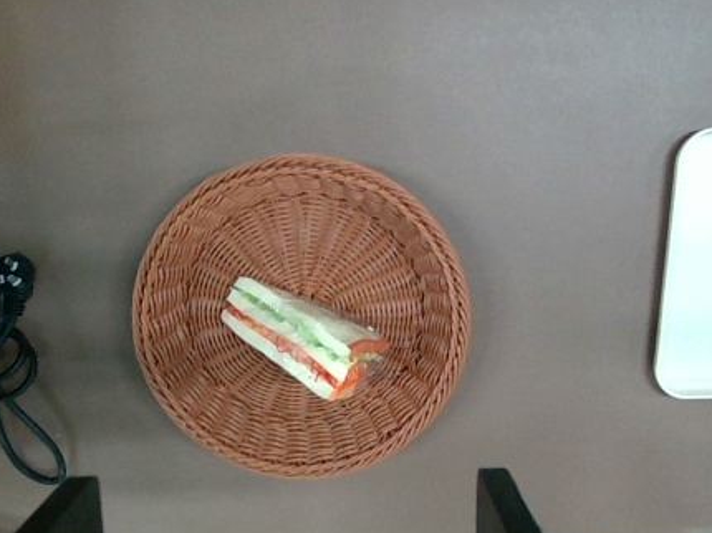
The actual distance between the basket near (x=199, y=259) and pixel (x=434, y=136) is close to twenty-four centimetres.
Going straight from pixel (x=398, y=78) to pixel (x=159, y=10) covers twenty-two centimetres.
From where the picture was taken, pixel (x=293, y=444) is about sixty-one centimetres away.
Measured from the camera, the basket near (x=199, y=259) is fifty-nine centimetres away.
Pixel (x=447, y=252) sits fifty-six centimetres from the camera.
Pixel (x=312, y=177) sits fifty-five centimetres from the camera.
